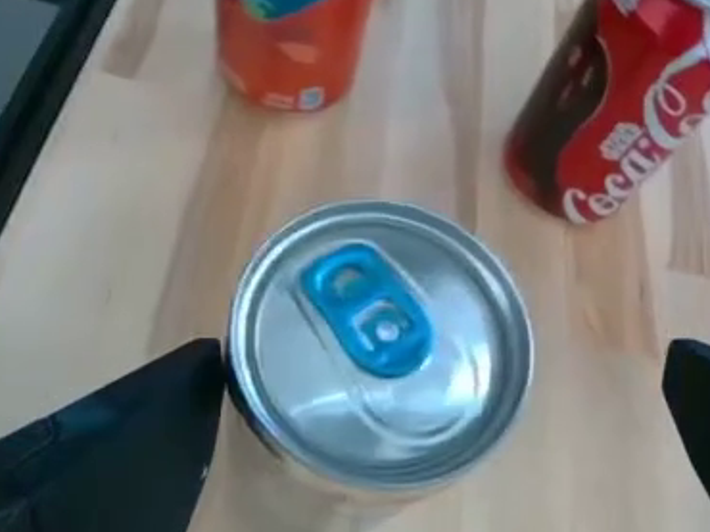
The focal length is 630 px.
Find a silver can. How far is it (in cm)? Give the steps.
Location: (375, 358)
Edge pixels: (232, 377), (531, 364)
Size in the image = √((531 − 232)² + (377 − 364)²) = 299 px
Real size ≈ 5.1 cm
Distance from the camera = focal length × real size / size in the image = 630 × 5.1 / 299 = 10.7 cm
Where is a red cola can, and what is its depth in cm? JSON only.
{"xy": [647, 89], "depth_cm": 22.0}
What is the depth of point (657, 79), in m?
0.216
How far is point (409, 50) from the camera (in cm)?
33.1
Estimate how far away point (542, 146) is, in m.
0.272
